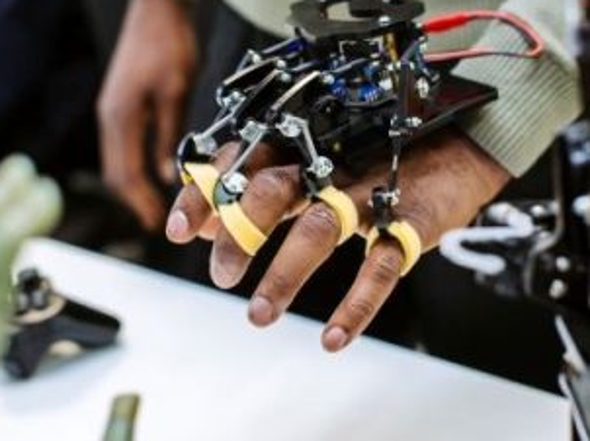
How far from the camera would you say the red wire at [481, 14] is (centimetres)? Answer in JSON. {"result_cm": 87.4}
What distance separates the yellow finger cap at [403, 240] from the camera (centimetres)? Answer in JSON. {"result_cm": 77.5}
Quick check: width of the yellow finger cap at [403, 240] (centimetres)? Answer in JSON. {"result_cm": 2.2}
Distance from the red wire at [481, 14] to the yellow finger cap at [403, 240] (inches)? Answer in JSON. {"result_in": 5.9}
